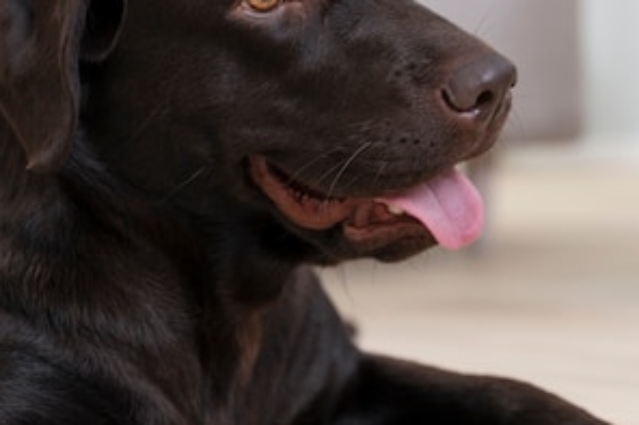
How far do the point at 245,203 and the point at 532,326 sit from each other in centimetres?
140

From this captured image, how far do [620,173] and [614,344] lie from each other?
4.73 metres

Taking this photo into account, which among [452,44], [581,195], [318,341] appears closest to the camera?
[452,44]

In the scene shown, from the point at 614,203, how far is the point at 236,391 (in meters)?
4.17

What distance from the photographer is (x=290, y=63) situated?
1401 millimetres

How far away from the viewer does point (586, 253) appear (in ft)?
13.1

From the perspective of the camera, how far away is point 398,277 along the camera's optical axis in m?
3.62

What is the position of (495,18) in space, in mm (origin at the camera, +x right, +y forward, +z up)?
(398, 3646, 441)

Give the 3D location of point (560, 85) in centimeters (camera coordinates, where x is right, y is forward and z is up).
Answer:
(58, 387, 31)

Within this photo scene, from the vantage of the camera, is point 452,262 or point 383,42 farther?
point 452,262

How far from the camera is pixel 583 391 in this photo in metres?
2.18

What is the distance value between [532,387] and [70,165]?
1.75ft

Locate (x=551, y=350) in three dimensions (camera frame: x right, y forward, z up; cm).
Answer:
(37, 253, -22)

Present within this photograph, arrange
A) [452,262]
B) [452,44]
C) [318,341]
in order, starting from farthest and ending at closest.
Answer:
[452,262]
[318,341]
[452,44]

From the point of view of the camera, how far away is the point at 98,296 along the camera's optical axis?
1476 millimetres

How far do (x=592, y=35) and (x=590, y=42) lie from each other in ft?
0.11

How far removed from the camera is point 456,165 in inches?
53.7

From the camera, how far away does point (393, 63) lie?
53.4 inches

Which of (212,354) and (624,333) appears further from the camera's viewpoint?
(624,333)

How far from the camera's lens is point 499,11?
12.1ft

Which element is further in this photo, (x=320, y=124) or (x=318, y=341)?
(x=318, y=341)

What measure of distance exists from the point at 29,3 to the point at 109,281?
0.27m

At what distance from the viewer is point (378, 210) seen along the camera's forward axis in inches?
56.3
